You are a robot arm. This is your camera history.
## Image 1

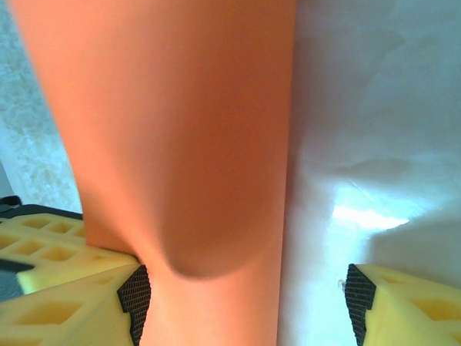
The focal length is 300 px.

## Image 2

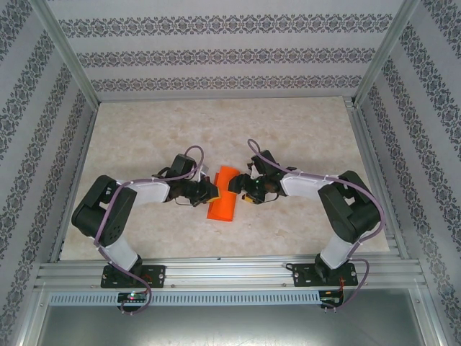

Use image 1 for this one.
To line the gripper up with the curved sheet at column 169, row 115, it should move 2.3 cm left and 4.7 cm up.
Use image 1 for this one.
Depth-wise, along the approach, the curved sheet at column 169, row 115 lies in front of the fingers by 1.8 cm.
